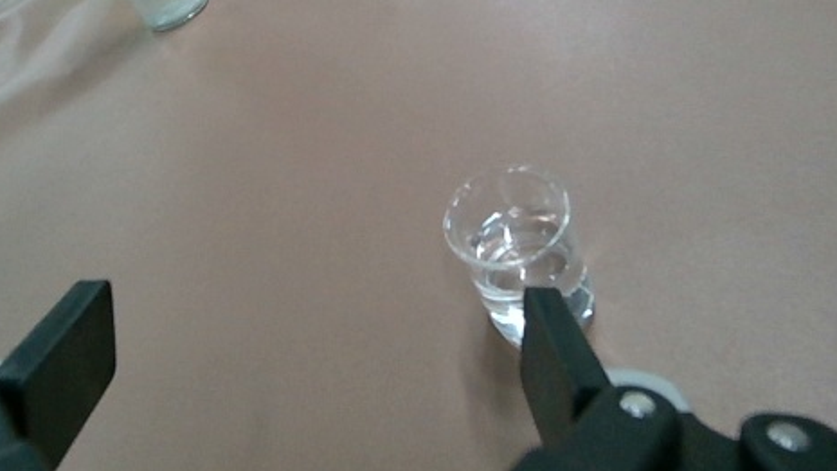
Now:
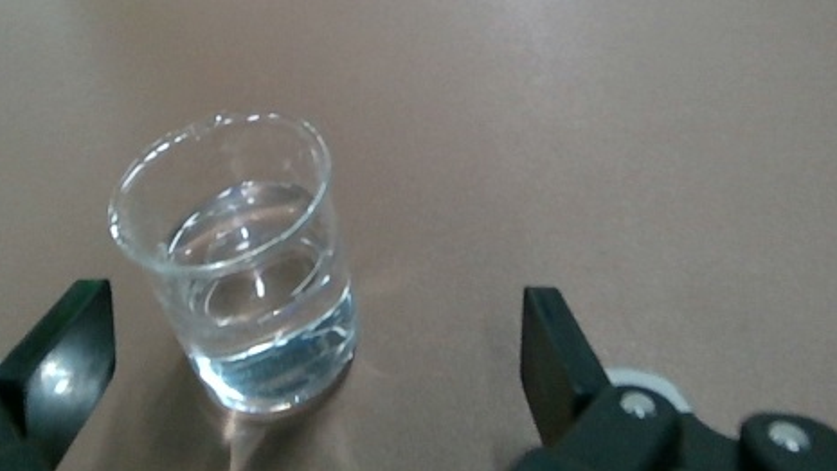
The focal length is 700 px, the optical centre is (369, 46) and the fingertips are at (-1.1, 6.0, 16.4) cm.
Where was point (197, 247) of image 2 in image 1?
[488, 247]
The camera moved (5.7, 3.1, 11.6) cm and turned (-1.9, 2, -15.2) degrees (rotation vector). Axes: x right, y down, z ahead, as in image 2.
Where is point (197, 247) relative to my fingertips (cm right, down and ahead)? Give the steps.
Match in image 1: (488, 247)
Lens distortion: small
With the camera's turn undone = (488, 247) rotated by (1.9, -2, 15.2) degrees = (409, 242)
Disparity in x = 409 − 197 = 212 px
Pixels from centre = 409 − 369 = 40 px
Depth = (focal length × move right − pixels from centre × move ahead) ÷ disparity = (700 × 5.7 − 40 × 11.6) ÷ 212 = (3990 − 464) ÷ 212 = 3526 ÷ 212 = 16.6 cm
Right of the camera = (x − centre x) × depth ÷ focal length = (197 − 369) × 16.6 ÷ 700 = -4.1 cm
Down from the camera = (y − centre y) × depth ÷ focal length = (247 − 46) × 16.6 ÷ 700 = 4.8 cm
From the fingertips = (right, down, depth) − fingertips = (-4.1, 4.8, 16.6) − (-1.1, 6.0, 16.4) = (-3.0, -1.2, 0.2) cm
Between the fingers? maybe
